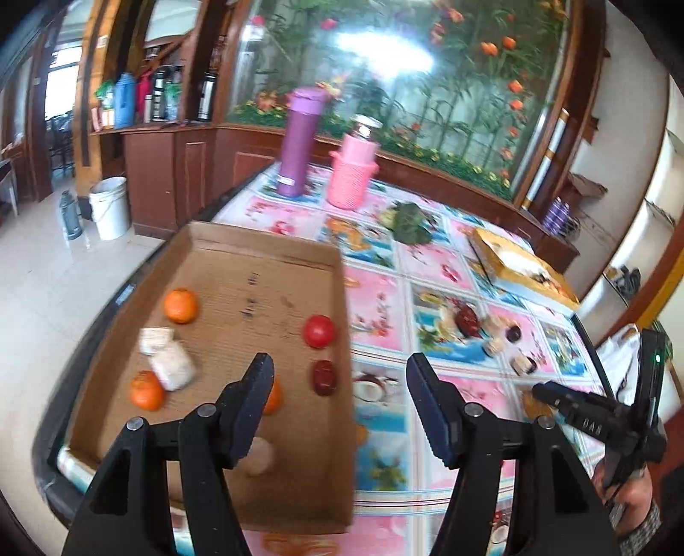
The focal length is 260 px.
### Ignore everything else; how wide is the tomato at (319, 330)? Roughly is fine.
About 3cm.

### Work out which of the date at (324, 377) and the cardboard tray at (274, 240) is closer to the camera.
The date.

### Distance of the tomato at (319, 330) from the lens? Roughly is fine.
About 24cm.

